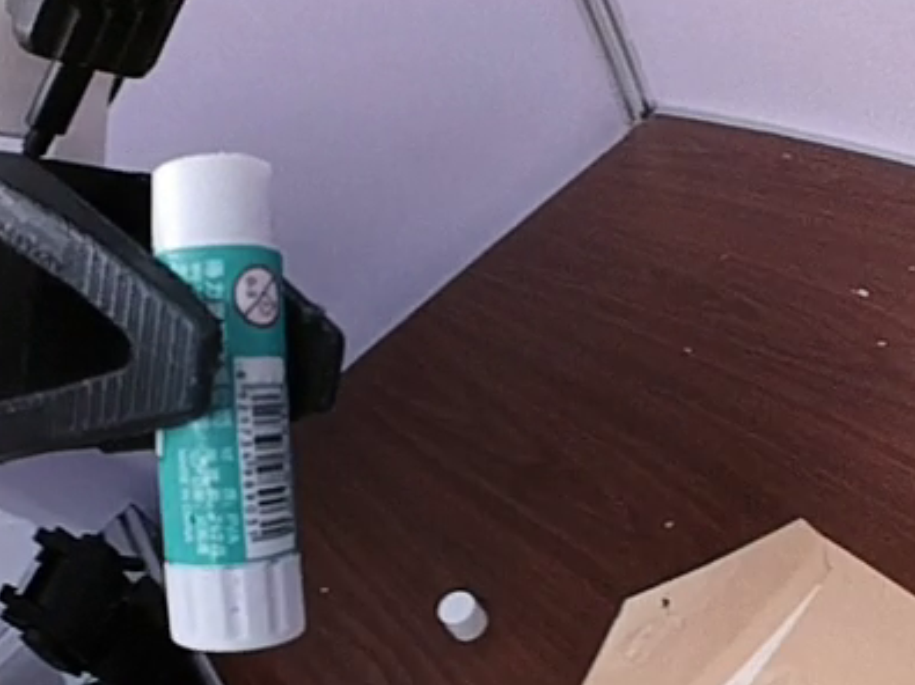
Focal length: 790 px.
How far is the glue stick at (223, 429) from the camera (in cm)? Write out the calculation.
True size ≈ 8.2 cm
Edges: (205, 155), (238, 649)
Size in pixels = √((238 − 205)² + (649 − 155)²) = 495 px
Depth = focal length × true size ÷ size in pixels = 790 × 8.2 ÷ 495 = 13.1 cm
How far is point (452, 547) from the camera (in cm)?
52.8
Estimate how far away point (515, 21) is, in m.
0.735
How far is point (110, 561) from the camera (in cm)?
51.3
